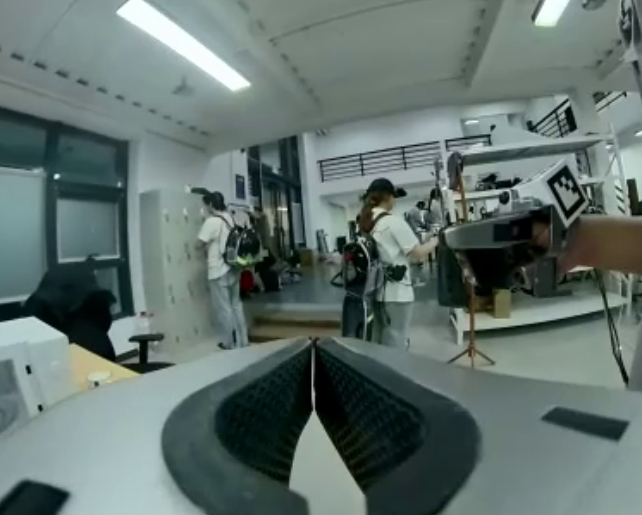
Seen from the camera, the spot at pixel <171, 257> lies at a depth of 267.3 cm.
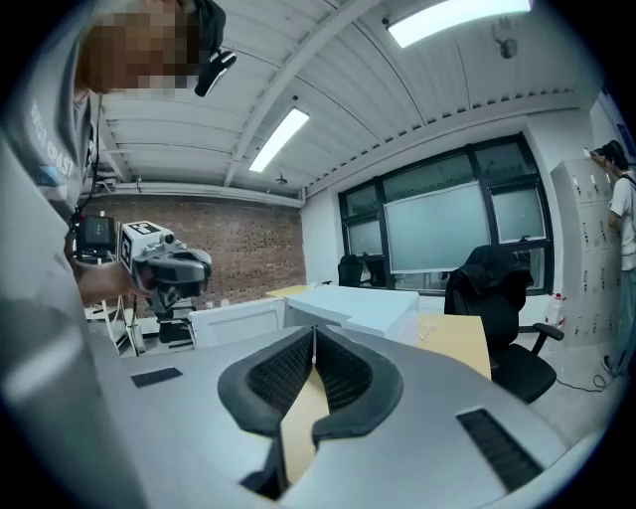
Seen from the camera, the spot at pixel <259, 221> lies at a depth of 326.8 cm.
